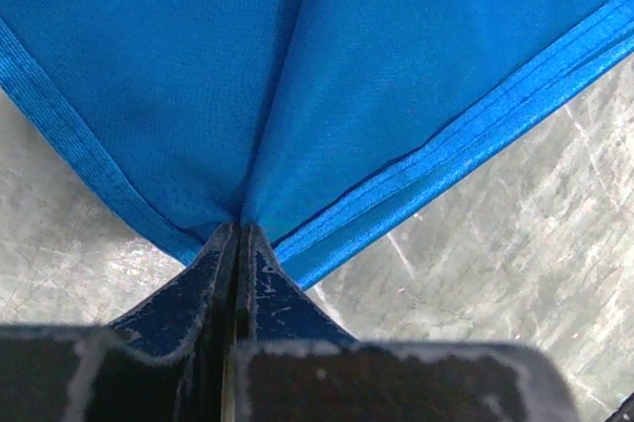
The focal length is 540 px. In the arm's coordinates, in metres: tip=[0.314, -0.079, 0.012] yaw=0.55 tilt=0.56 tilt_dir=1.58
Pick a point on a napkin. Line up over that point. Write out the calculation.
Napkin: pixel (146, 4)
Going straight down, the gripper lands at: (236, 224)
Offset right in the picture: about -0.021 m
Offset up in the picture: about 0.061 m
Picture right, in the arm's axes = (cos(yaw), sin(yaw)) = (cos(0.55), sin(0.55)) = (0.853, 0.523)
Picture up, in the arm's axes = (-sin(yaw), cos(yaw)) = (-0.523, 0.853)
Move = offset right * picture right + offset up * picture up = -0.021 * (0.853, 0.523) + 0.061 * (-0.523, 0.853) = (-0.050, 0.041) m
New position = tip + move = (0.314, -0.079) + (-0.050, 0.041) = (0.264, -0.038) m
Length of the move = sqrt((-0.050)^2 + 0.041^2) = 0.065 m
Lined up before moving (within 0.02 m)? 0.065 >= 0.02, so no
